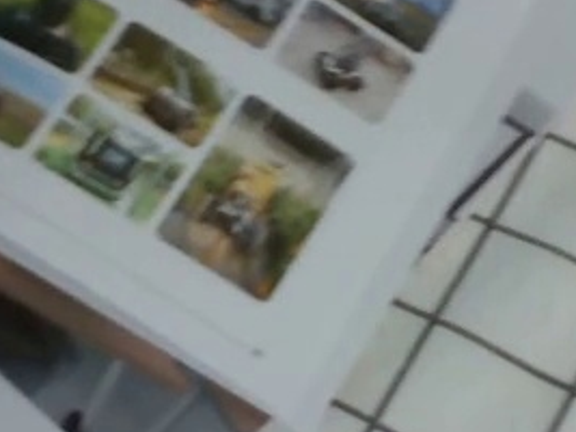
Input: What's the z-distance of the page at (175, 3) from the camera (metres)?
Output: 0.420 metres
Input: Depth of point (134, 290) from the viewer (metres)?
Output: 0.384 metres
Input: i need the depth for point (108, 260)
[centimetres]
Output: 38.5 centimetres
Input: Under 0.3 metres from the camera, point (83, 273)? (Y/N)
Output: N
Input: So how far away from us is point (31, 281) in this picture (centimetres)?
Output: 41.7 centimetres
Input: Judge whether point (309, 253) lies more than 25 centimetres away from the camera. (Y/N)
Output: Y
